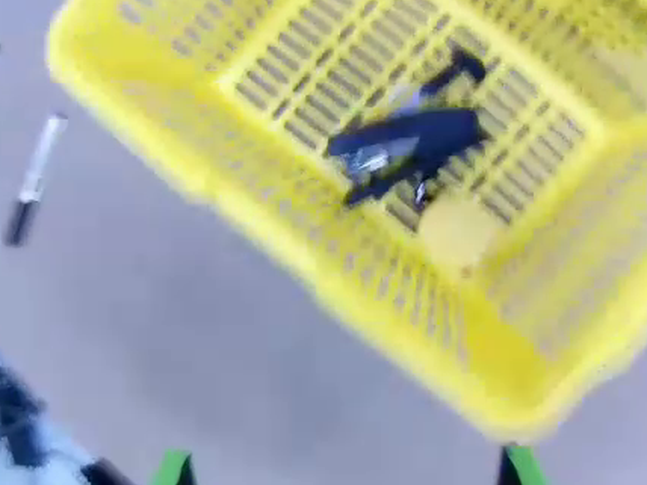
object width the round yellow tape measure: 5.8 centimetres
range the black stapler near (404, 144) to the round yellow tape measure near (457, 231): 8.8 centimetres
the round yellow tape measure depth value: 43.0 centimetres
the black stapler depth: 38.5 centimetres
